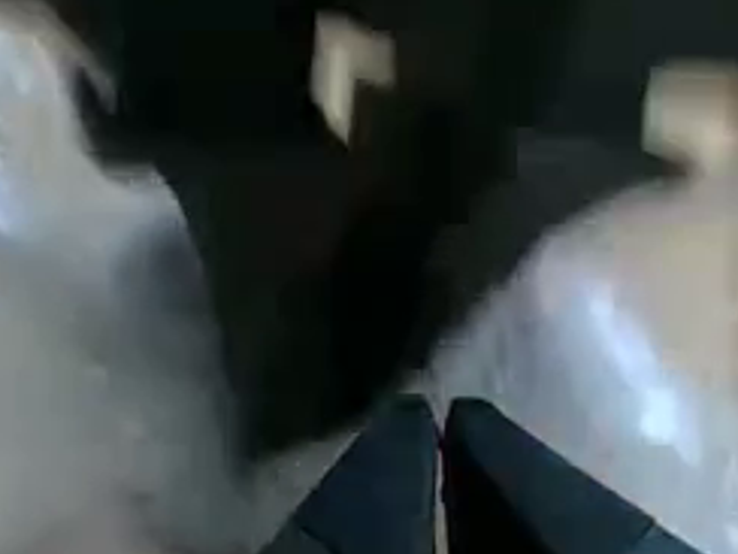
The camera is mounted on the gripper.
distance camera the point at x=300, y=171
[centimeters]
10.1 centimeters
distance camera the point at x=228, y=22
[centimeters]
8.9 centimeters
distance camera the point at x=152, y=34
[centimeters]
8.9 centimeters
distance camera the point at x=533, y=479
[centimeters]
8.2 centimeters
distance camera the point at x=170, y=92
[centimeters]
9.3 centimeters
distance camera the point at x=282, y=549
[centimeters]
7.0 centimeters
